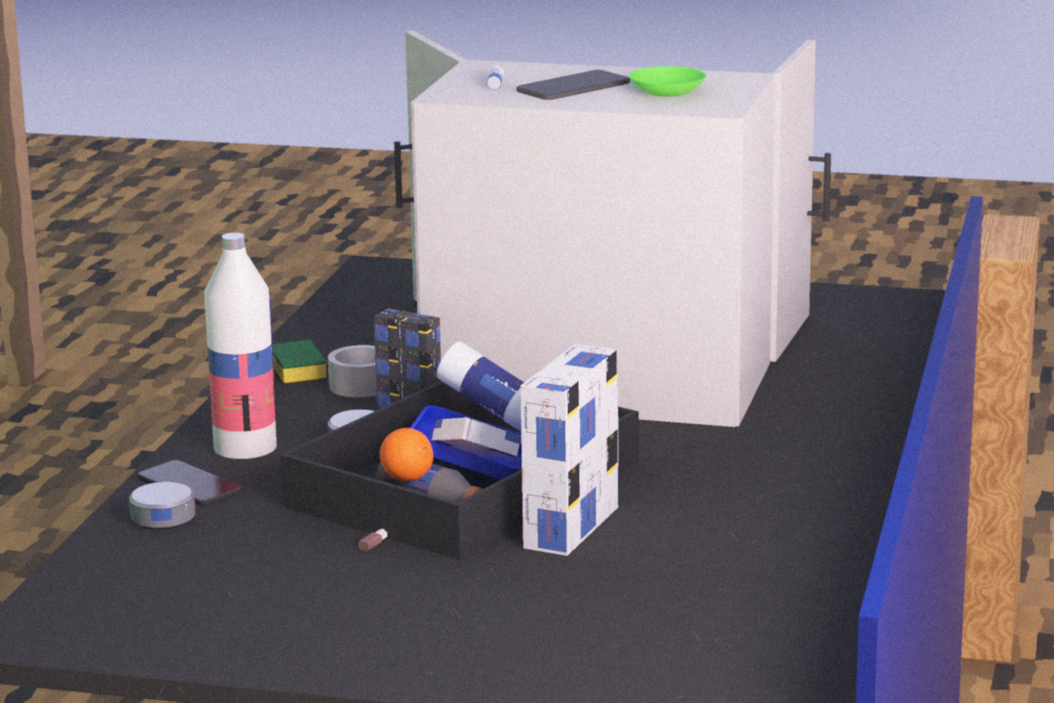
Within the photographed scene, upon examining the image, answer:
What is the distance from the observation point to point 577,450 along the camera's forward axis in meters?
3.18

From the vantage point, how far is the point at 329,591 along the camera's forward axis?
3.11m

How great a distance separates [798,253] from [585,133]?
0.56 meters

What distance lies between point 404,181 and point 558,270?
4351mm

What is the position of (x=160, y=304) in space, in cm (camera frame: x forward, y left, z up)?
(679.2, 98.5, 12.5)

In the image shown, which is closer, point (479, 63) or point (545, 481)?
point (545, 481)

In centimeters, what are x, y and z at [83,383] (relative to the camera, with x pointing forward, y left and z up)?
(622.7, 109.4, -7.8)

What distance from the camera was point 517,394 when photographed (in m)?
3.43

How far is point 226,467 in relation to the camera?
3.49m

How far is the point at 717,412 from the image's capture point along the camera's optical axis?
11.832 feet

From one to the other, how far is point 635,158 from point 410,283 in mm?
831

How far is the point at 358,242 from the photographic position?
730.3 centimetres

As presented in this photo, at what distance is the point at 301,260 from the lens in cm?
714.7

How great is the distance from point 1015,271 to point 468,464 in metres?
1.49

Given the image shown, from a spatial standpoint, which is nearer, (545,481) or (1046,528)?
(545,481)

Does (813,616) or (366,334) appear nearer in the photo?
(813,616)

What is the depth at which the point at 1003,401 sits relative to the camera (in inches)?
179.18
